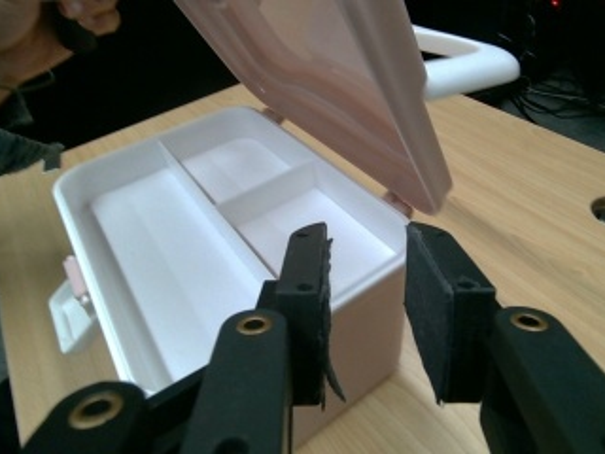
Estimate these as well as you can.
Please tell me the depth of pixel (159, 129) as seen from the camera. Give it in inches. Number only. Answer: 24.1
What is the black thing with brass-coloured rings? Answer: It is a gripper with two jaws.
Which is nearest the camera out of pixel (394, 284) and the white box seen at (220, 235)? Answer: pixel (394, 284)
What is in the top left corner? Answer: Part of a person
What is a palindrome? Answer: A palindrome is a word or phrase that reads the same forwards and backwards.
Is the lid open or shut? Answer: Open
Looking at this photo, what's the depth of pixel (44, 182) in inches? Number only. Answer: 21.4
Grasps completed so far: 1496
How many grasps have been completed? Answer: 1496 grasps
Depth-wise, pixel (598, 110) or pixel (148, 173): which comes first? Answer: pixel (148, 173)
